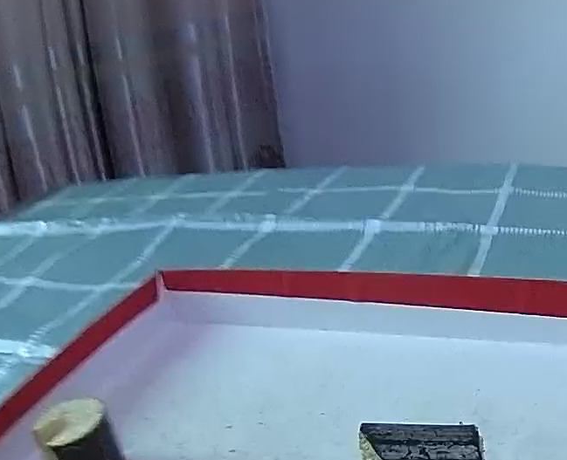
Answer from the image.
Report the depth value at pixel x=325, y=409. I need it in centimeters.
29.7
Pixel x=416, y=2 and pixel x=347, y=182: which is further from the camera?
pixel x=416, y=2
Need depth of pixel x=321, y=103 from the camera. I need it in centimeters.
137.2
Is pixel x=335, y=257 farther from the camera than pixel x=466, y=154, or is it the other way around?
pixel x=466, y=154
